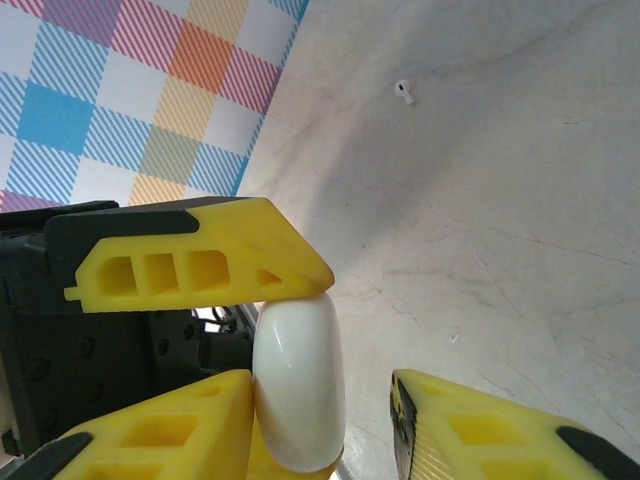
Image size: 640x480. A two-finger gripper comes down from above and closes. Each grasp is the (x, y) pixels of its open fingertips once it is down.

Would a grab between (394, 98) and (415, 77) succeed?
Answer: Yes

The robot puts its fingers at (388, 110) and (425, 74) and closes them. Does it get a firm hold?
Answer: Yes

